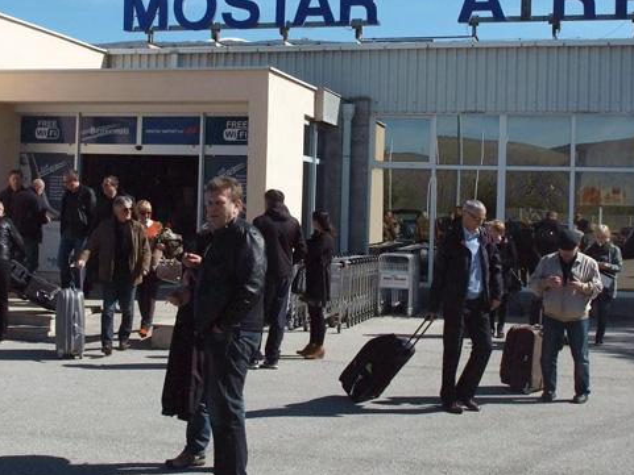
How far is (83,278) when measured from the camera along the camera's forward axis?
42.1ft

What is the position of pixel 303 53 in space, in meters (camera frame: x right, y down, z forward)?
(-0.24, -3.43, 19.08)

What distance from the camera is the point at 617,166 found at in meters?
17.4

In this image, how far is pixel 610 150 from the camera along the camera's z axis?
57.3ft

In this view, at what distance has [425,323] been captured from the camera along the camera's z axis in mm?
8999

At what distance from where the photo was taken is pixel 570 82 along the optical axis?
17.5 m

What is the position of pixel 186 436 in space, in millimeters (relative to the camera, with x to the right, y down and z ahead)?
(-872, 1329, 6970)

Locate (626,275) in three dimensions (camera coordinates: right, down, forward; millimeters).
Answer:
(5218, 643, 17359)

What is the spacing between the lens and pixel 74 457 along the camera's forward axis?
690 centimetres

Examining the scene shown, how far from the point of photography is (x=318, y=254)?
442 inches

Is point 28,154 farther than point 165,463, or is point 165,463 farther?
point 28,154

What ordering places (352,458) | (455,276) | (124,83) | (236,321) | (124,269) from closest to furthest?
(236,321) → (352,458) → (455,276) → (124,269) → (124,83)

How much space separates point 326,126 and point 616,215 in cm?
522

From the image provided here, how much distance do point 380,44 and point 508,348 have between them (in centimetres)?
1004

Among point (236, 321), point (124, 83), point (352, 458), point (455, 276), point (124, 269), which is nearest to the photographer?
point (236, 321)

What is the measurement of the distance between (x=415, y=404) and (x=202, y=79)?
7817mm

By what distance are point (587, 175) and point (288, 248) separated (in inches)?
348

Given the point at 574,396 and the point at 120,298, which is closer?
the point at 574,396

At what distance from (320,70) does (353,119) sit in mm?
1156

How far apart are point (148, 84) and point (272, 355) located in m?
6.38

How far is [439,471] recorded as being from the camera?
6.72 metres

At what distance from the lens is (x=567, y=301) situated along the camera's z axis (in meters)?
9.24

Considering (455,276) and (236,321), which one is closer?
(236,321)
